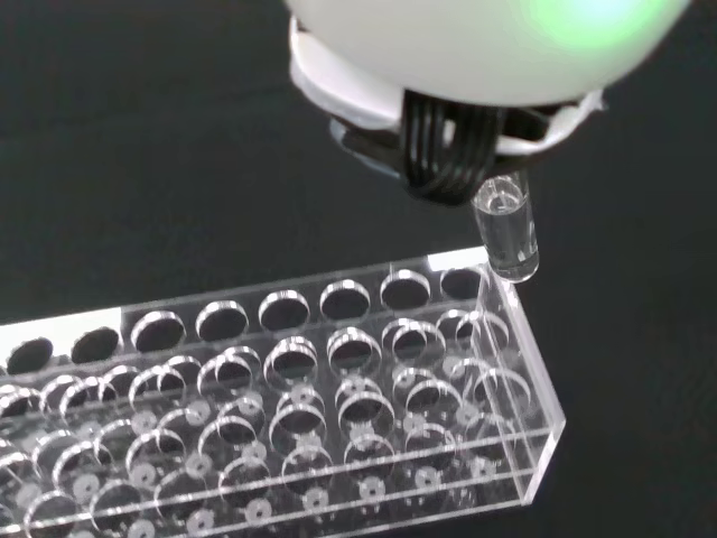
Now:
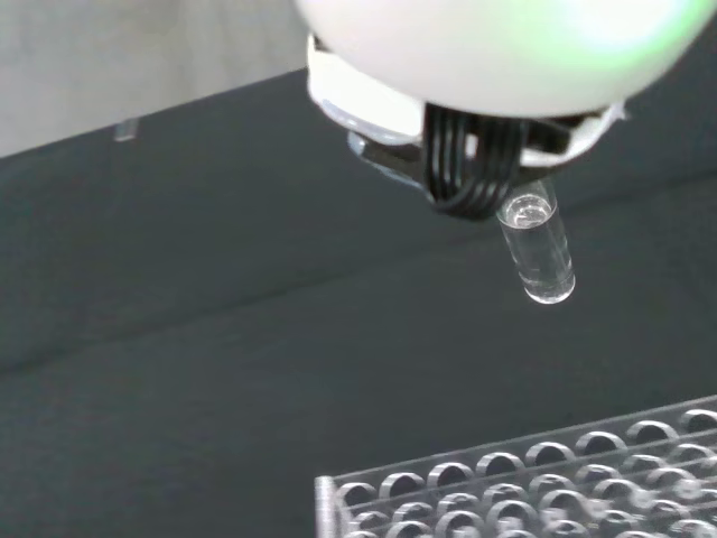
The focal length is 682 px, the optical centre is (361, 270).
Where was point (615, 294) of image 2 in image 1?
[332, 179]
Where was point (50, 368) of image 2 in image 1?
out of view
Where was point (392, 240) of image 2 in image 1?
[100, 101]
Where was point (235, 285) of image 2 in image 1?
out of view
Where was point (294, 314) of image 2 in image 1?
out of view
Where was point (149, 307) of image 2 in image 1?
out of view
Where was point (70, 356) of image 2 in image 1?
out of view
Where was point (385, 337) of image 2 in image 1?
[57, 208]
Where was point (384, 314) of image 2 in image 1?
[64, 181]
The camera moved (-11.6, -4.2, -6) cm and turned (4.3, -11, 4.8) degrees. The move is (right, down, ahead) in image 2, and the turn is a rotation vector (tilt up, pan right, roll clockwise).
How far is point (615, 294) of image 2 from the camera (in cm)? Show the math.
In image 1: (332, 179)
Lens distortion: small
With the camera's turn undone = (332, 179) rotated by (-4.3, 11, -4.8) degrees = (458, 227)
Parallax in x = 458 − 615 = -157 px
Pixels from centre = 458 − 361 = 97 px
Depth = (focal length × move right − pixels from centre × move ahead) / parallax = (682 × (-11.6) − 97 × (-6)) / (-157) = (-7911.2 − (-582)) / (-157) = -7329.2 / (-157) = 46.7 cm
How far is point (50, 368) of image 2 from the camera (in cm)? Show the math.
In image 1: out of view, so can't triangulate
Depth by eye ≈ 54.5 cm
